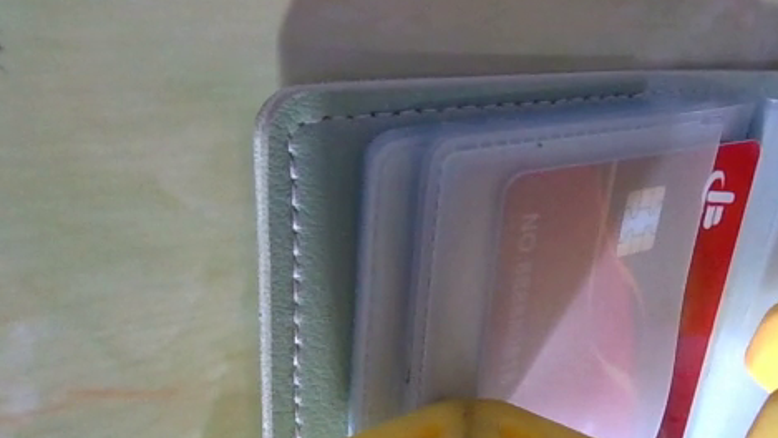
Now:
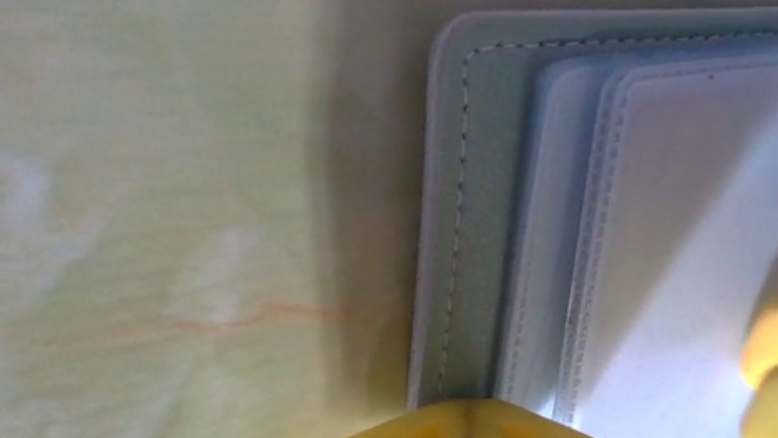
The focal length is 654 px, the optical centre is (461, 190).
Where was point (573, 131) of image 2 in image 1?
[396, 206]
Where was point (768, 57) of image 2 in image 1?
[619, 116]
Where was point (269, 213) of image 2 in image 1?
[63, 303]
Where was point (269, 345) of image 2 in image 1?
[80, 430]
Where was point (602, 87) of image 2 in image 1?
[426, 160]
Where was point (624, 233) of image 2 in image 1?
[466, 299]
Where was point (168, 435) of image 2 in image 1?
out of view
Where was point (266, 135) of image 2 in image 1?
[48, 228]
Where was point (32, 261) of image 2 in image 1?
out of view
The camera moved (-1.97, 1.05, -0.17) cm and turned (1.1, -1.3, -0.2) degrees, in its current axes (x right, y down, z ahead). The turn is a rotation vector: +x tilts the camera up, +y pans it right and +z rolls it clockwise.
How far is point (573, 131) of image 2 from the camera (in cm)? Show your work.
Match in image 1: (396, 206)
Lens distortion: small
With the camera's turn undone = (396, 206) rotated by (-1.1, 1.3, 0.2) degrees = (411, 218)
Shift in x = 411 - 573 = -162 px
Pixels from centre = 411 - 461 = -50 px
Depth = (focal length * move right - pixels from centre * move ahead) / shift = (654 * (-1.97) - (-50) * (-0.17)) / (-162) = (-1288.38 - 8.5) / (-162) = -1296.88 / (-162) = 8.0 cm
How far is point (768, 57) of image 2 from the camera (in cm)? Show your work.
Match in image 1: (619, 116)
Lens distortion: small
With the camera's turn undone = (619, 116) rotated by (-1.1, 1.3, 0.2) degrees = (635, 129)
Shift in x = 635 - 768 = -133 px
Pixels from centre = 635 - 461 = 174 px
Depth = (focal length * move right - pixels from centre * move ahead) / shift = (654 * (-1.97) - 174 * (-0.17)) / (-133) = (-1288.38 - (-29.58)) / (-133) = -1258.8 / (-133) = 9.5 cm
